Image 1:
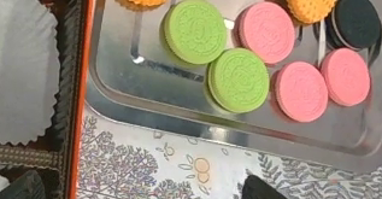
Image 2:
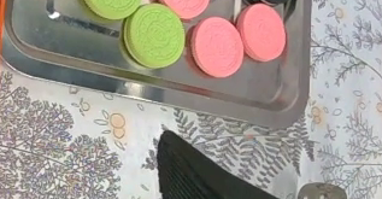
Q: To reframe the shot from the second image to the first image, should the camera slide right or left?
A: Left.
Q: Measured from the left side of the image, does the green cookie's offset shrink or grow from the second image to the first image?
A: Grow.
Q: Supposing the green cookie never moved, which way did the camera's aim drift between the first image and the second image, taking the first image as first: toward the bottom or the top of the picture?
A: The bottom.
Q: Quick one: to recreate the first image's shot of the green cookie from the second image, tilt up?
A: Yes.
